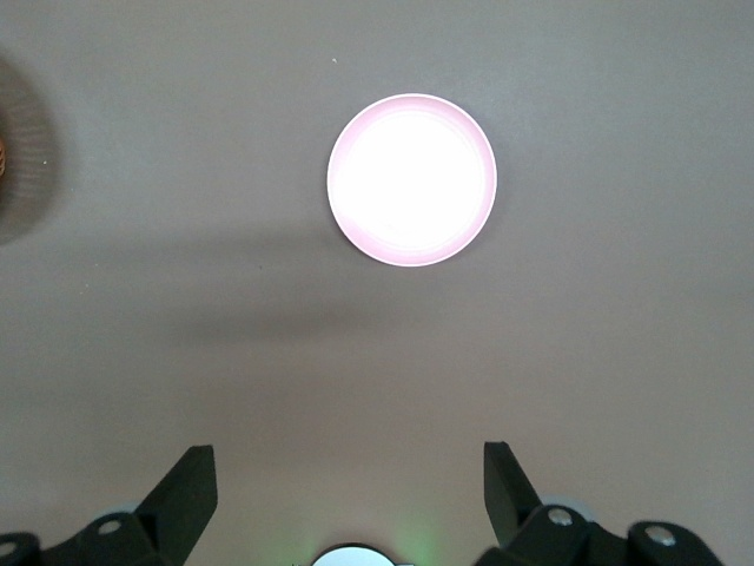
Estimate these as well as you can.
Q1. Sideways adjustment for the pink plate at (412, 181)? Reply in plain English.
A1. The TCP must translate sideways to align with the pink plate at (412, 181), by 2.1 in to the right.

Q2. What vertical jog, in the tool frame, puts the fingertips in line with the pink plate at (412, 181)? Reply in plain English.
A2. In the gripper's own frame, the vertical correction needed to align with the pink plate at (412, 181) is 5.4 in up.

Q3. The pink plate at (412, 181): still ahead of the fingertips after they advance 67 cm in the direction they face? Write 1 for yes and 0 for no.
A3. 0

